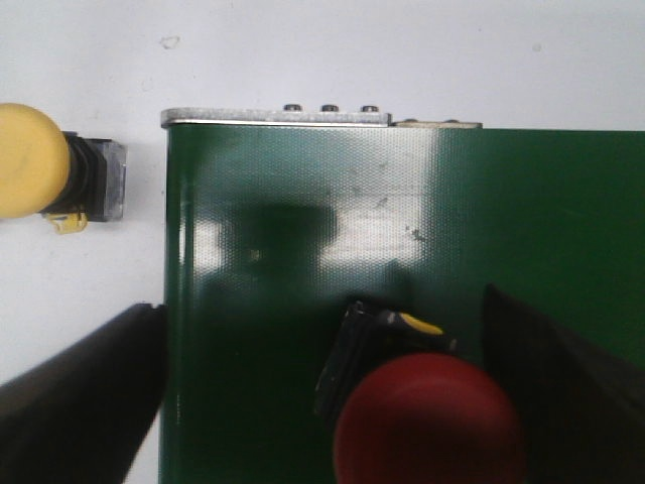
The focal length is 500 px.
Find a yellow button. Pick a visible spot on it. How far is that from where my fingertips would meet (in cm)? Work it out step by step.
Where the fingertips would meet: at (321, 362), depth: about 11.6 cm
Yellow button: at (34, 153), depth: about 16.4 cm
Forward = object depth - fingertip depth = 16.4 - 11.6 = 4.8 cm
Right of the fingertips: about -9.4 cm
Down from the fingertips: about -5.5 cm
Total distance = sqrt(forward^2 + right^2 + down^2) = sqrt(4.8^2 + (-9.4)^2 + (-5.5)^2) = 11.9 cm
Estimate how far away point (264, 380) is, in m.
0.17
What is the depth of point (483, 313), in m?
0.17
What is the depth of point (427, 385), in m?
0.10
